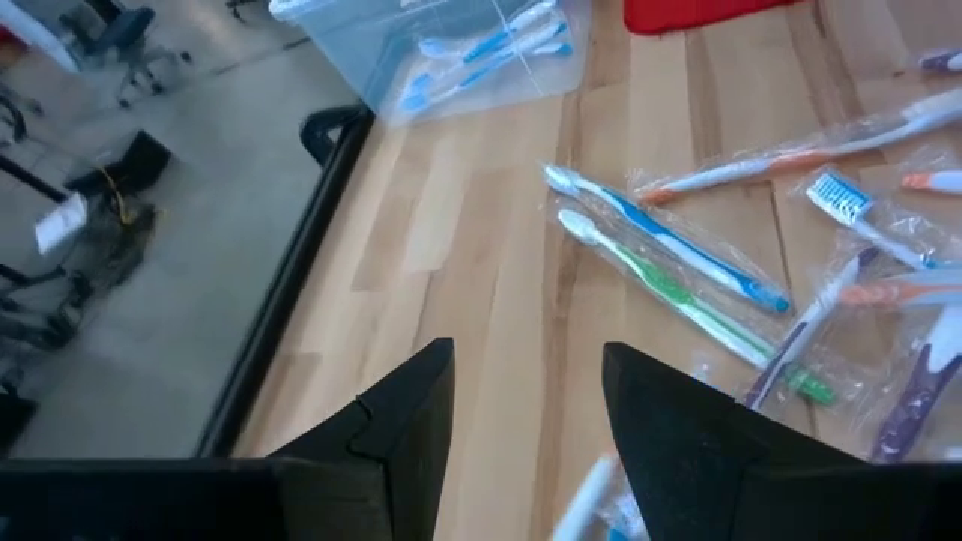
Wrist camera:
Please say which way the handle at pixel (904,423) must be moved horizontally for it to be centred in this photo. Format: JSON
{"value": "left"}

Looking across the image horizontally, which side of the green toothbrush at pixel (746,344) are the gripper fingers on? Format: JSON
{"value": "left"}

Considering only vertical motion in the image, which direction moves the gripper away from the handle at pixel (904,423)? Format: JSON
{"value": "up"}

